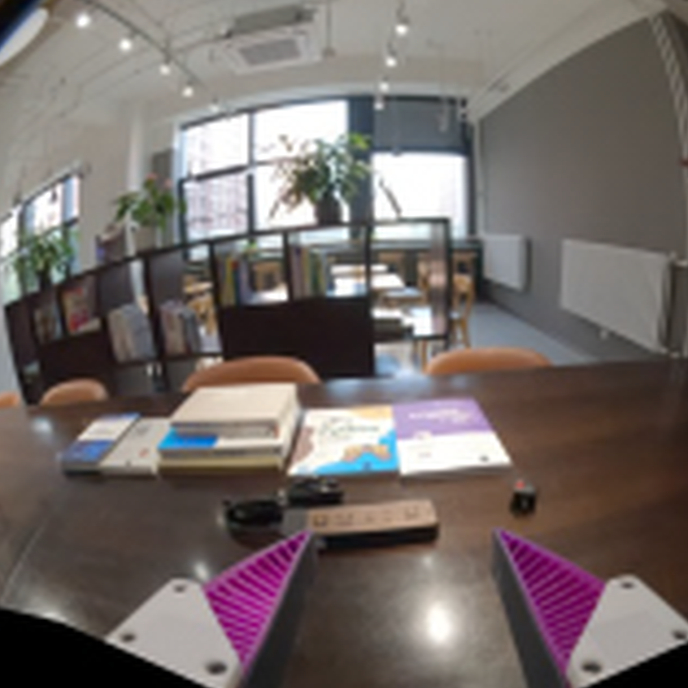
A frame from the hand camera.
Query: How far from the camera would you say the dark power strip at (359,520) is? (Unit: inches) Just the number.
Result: 19.1
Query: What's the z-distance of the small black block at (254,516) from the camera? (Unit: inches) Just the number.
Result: 20.9
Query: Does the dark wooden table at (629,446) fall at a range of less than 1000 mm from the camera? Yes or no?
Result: Yes
